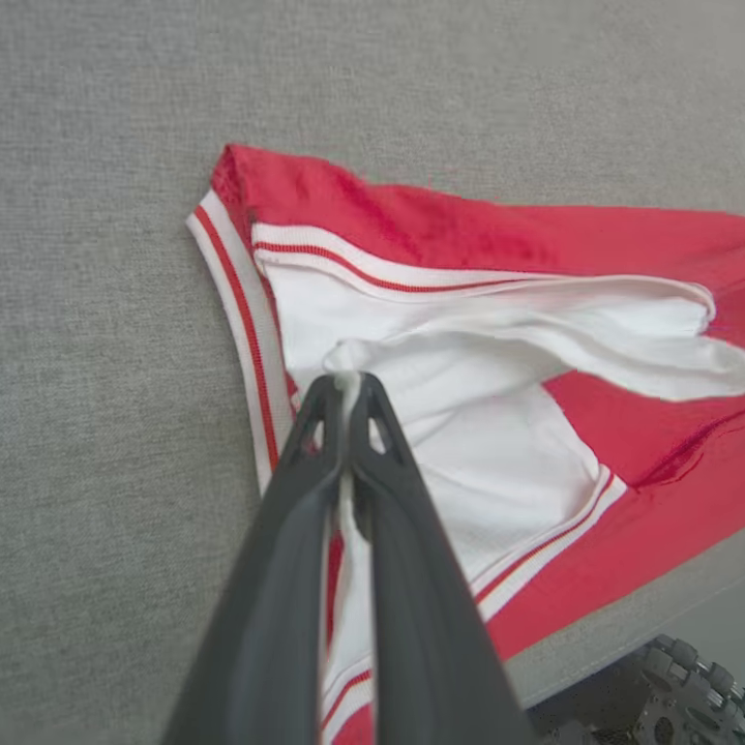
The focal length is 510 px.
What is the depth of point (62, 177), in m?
0.168
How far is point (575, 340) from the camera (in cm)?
16.8
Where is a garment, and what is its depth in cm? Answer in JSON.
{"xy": [405, 272], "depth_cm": 19.2}
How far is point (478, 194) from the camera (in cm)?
23.0
